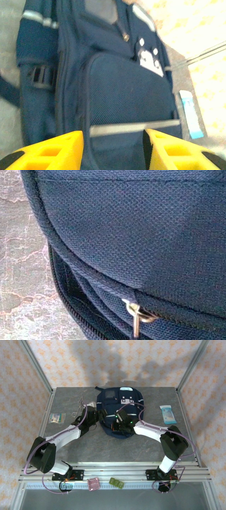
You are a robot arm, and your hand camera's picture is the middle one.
How big is the depth gap between the spot at pixel x=25, y=267 and the spot at pixel x=118, y=325 (mm)? Number only. Answer: 113
How far away does the spot at pixel x=93, y=192 sit from the point where this was shot (mm)? Number only. Answer: 107
Is the spot at pixel x=176, y=271 nearer the camera than the spot at pixel x=98, y=328, or is it the reverse? Answer: spot at pixel x=176, y=271
